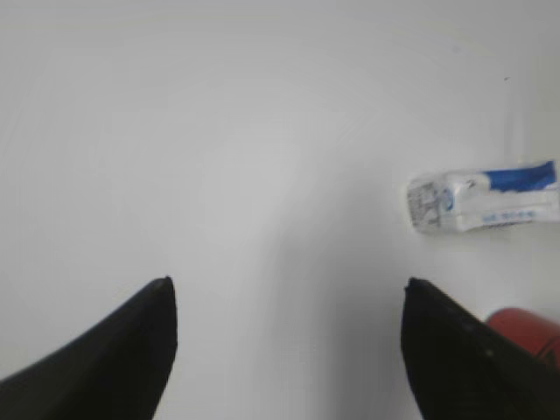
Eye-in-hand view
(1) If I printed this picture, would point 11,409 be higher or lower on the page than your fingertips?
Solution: Lower
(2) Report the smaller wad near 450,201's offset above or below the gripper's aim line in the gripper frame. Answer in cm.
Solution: Down 2.9cm
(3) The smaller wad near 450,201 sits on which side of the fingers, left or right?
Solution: Right
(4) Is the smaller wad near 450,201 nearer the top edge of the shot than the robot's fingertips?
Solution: Yes
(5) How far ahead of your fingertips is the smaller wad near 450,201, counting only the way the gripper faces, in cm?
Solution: ~15.3cm
